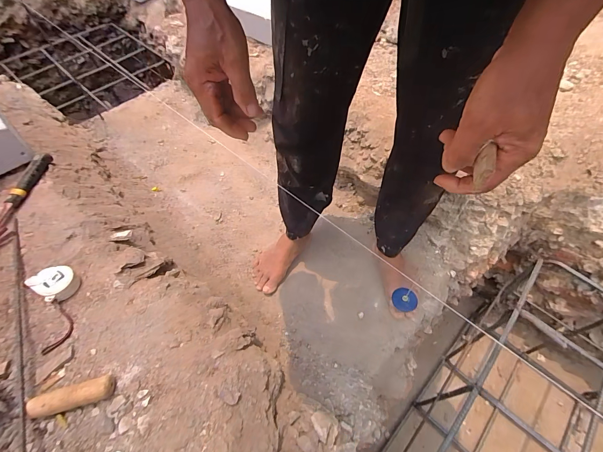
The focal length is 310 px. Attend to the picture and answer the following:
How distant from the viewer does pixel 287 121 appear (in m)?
0.531

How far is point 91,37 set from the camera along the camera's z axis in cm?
168.8

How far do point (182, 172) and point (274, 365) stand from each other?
0.710 metres

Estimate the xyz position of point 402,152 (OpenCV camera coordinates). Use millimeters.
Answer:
(180, -132, 552)

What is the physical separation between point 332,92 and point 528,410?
1.195m

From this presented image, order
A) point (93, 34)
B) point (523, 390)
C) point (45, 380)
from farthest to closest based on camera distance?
point (93, 34)
point (523, 390)
point (45, 380)

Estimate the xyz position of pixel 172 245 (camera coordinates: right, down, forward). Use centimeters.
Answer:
(-34.3, 5.1, 82.1)

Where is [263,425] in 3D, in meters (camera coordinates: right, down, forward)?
(-0.060, 0.312, 0.481)

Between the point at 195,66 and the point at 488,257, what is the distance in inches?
32.65

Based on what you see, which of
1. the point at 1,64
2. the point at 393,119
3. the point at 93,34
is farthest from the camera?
the point at 93,34

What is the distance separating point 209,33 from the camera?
0.305 metres

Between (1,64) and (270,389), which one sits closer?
(270,389)

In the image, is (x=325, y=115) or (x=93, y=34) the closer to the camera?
(x=325, y=115)

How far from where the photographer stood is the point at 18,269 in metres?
0.589

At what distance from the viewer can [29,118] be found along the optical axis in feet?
2.877

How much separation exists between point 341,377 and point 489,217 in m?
0.511

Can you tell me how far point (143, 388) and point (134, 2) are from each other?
2.077 meters

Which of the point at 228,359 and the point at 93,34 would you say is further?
the point at 93,34

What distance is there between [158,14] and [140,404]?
6.566ft

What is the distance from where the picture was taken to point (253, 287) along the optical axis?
77.5 cm

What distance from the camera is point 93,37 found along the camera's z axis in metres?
1.694

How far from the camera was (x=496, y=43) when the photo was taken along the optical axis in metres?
0.372

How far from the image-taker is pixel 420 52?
1.340 feet
